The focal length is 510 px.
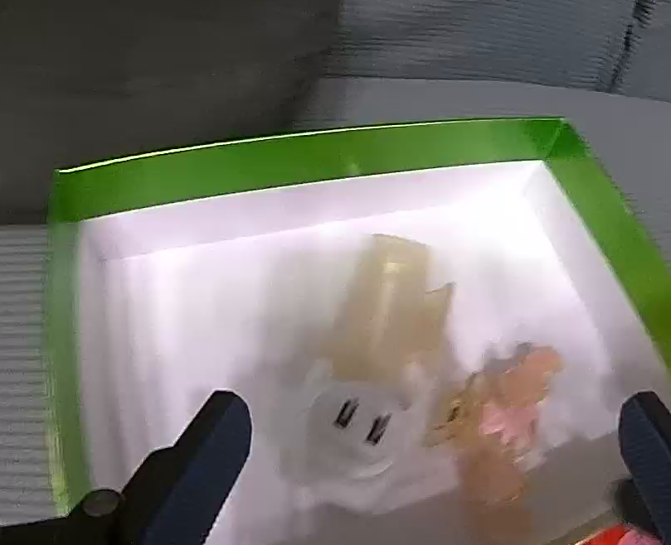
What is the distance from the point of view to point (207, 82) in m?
0.207

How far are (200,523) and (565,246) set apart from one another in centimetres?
24.1

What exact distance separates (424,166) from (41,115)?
0.632 feet

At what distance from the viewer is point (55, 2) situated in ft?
0.629

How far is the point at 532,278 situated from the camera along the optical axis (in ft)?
0.856

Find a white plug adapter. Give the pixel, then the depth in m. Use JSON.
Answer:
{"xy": [348, 431], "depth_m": 0.160}

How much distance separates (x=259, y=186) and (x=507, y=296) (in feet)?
0.448

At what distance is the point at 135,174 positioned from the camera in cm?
19.8

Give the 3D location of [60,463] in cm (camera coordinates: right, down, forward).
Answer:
(-8.6, 5.6, 13.0)

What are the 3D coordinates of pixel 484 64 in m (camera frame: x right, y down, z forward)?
(0.122, -0.180, 0.396)

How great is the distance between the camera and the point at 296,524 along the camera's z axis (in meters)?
0.185

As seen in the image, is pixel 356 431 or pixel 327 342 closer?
pixel 356 431

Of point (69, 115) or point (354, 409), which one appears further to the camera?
point (69, 115)

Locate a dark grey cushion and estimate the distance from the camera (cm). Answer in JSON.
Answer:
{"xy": [66, 9], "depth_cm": 19.3}

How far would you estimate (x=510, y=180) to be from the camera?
272 millimetres

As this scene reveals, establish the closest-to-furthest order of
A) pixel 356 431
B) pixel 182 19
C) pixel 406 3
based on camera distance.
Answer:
1. pixel 356 431
2. pixel 182 19
3. pixel 406 3

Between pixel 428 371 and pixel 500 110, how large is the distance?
240 millimetres

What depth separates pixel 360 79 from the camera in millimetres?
364

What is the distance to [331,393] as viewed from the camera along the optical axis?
167mm
